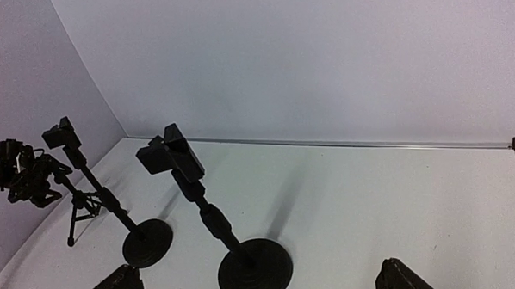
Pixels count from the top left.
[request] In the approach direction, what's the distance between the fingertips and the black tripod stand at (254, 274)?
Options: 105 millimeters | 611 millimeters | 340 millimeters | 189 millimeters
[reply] 189 millimeters
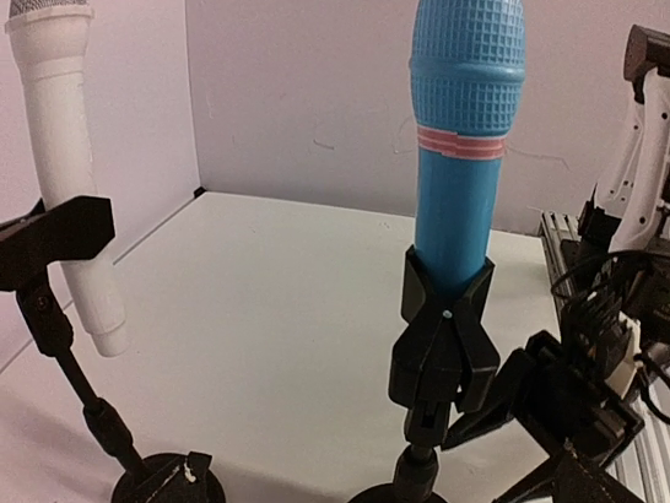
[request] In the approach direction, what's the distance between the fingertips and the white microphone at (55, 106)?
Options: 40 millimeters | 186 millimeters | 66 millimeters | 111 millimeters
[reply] 111 millimeters
